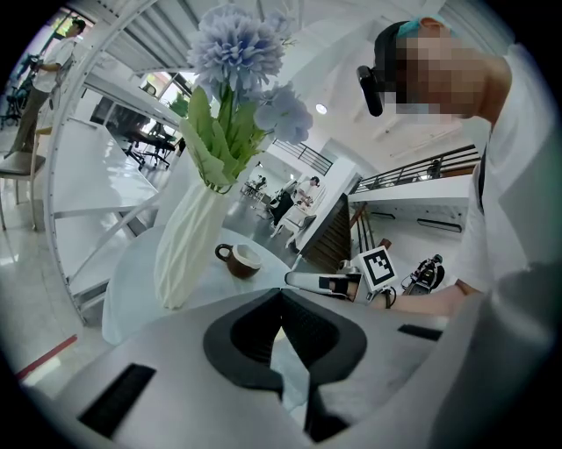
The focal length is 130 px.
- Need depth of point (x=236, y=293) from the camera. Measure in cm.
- 29.9 cm.
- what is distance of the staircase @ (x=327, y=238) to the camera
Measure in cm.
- 311.5 cm.
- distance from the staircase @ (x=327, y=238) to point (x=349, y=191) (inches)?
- 147.2 in.
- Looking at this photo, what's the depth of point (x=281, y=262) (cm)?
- 61.7 cm.
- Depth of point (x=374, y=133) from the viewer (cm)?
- 414.5 cm.
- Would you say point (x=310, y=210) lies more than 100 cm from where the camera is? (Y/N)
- Y.
